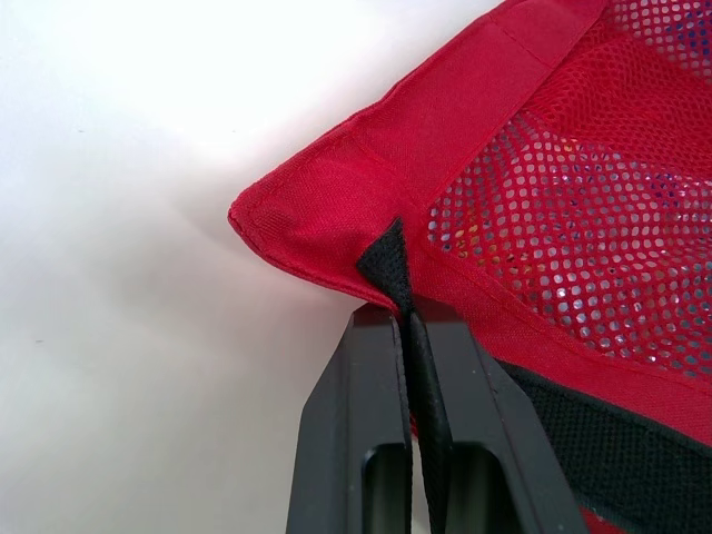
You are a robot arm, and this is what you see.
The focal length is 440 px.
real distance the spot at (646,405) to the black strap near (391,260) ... 7 cm
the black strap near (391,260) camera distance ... 9 cm
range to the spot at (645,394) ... 10 cm
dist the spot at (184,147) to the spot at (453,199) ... 7 cm
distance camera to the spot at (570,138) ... 13 cm
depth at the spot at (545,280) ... 11 cm
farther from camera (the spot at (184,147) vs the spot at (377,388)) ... The spot at (184,147)
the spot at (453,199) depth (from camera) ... 12 cm
